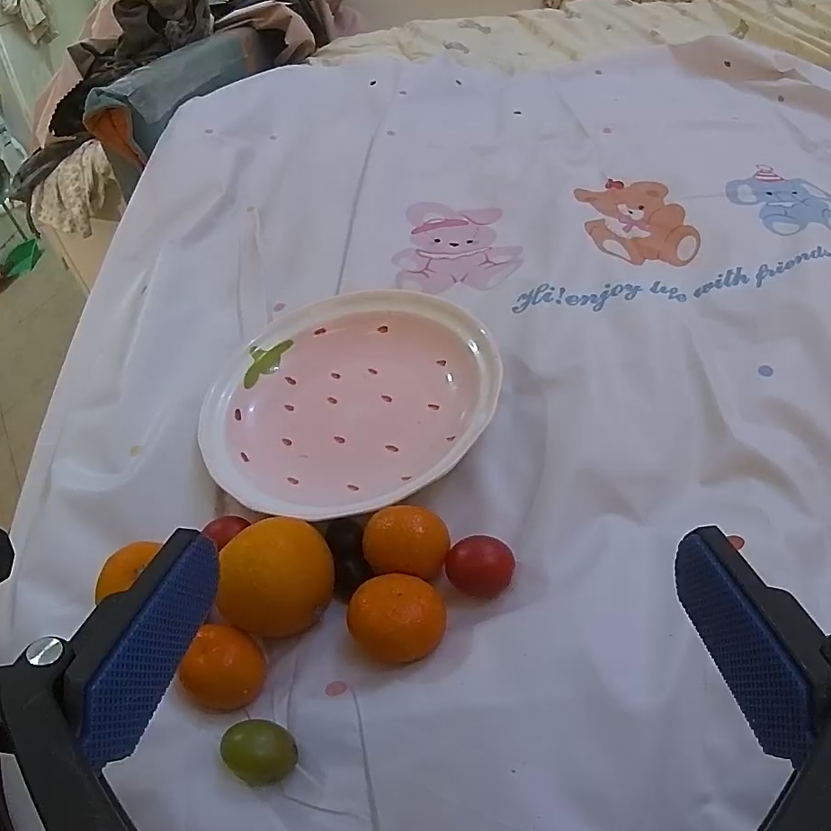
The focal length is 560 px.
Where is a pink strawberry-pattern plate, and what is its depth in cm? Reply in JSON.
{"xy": [358, 396], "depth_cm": 37.7}
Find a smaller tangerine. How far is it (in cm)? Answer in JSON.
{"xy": [403, 538], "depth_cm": 25.7}
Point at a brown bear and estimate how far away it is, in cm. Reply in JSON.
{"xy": [642, 229], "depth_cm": 45.1}
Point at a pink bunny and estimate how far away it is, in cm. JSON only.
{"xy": [452, 249], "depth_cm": 48.0}
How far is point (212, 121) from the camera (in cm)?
60.9
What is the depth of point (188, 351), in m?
0.418
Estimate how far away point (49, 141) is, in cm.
73.7
